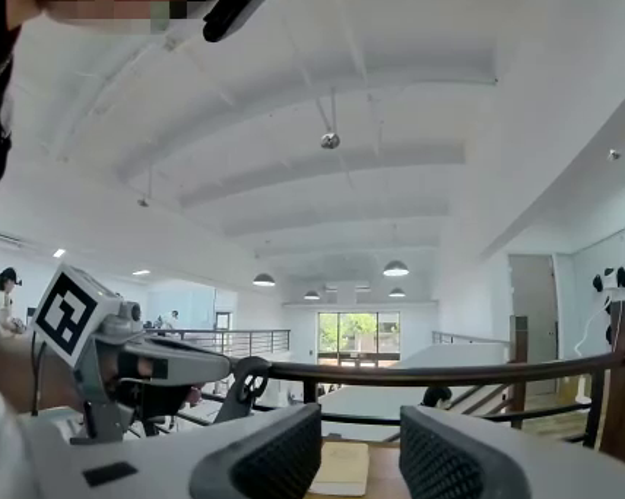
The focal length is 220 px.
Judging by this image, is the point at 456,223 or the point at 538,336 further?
the point at 456,223

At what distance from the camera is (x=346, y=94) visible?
2174 millimetres

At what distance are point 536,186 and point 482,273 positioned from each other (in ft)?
6.853

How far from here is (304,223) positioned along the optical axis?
16.014 ft

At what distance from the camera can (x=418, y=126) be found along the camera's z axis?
8.399ft

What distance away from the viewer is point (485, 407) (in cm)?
135.7

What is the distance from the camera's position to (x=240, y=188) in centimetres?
406.2

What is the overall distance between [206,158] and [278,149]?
119.2 centimetres

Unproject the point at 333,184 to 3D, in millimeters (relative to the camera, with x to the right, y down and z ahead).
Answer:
(350, -1155, 3924)

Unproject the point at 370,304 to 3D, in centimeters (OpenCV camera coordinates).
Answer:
(152.0, 145.1, 559.7)

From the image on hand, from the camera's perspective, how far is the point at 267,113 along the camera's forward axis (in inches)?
96.18

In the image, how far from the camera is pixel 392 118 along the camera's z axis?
8.375ft

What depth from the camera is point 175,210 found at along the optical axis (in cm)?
494.3

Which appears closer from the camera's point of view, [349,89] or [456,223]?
[349,89]

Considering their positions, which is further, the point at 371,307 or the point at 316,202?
the point at 371,307

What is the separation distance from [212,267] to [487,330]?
6.139m

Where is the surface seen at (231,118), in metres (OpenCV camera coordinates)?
(-1.002, -1.572, 2.565)

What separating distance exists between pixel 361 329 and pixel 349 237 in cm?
243.2

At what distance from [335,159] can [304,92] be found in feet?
4.317

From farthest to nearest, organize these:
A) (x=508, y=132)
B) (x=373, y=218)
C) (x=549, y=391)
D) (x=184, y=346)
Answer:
(x=373, y=218)
(x=549, y=391)
(x=508, y=132)
(x=184, y=346)

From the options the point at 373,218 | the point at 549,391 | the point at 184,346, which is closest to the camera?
the point at 184,346

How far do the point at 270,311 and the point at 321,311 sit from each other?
1.436 m

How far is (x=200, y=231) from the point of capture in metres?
5.628
